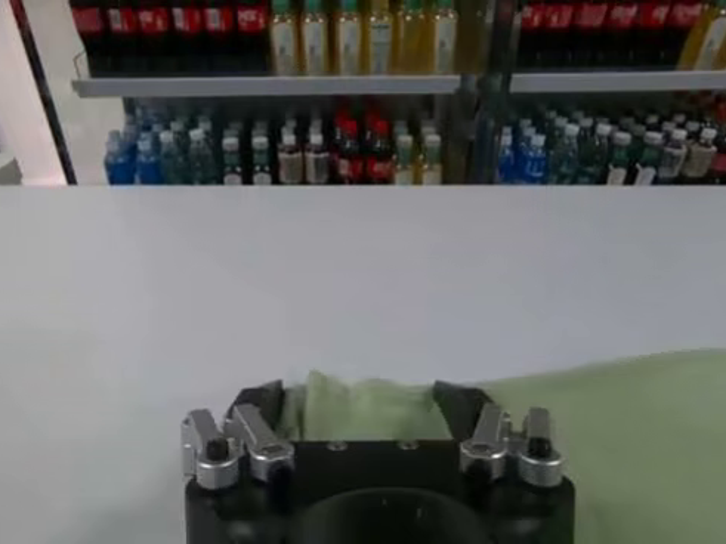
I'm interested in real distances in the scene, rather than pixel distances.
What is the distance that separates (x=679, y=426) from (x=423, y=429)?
11.6cm

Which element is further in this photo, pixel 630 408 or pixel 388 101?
pixel 388 101

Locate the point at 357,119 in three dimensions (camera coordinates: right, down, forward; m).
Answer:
(-0.018, -0.412, 1.323)

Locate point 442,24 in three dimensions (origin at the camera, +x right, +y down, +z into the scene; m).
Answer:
(0.176, -0.552, 1.105)

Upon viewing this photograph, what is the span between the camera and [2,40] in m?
1.64

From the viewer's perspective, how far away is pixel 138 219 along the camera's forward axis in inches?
14.65

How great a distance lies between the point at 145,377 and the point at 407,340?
0.14m

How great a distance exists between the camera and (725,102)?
138.3 centimetres

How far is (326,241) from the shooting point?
354 millimetres

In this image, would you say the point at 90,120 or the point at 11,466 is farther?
the point at 90,120

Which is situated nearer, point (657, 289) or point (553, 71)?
point (657, 289)

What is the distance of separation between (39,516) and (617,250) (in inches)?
14.52

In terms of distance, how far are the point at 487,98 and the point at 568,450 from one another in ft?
3.26

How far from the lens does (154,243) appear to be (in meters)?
0.34

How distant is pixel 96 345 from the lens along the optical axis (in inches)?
10.02

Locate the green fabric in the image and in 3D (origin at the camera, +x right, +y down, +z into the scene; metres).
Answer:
(363,407), at (0.000, 0.063, 0.228)

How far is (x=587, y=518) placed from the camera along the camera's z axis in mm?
188

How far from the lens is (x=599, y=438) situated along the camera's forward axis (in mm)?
220
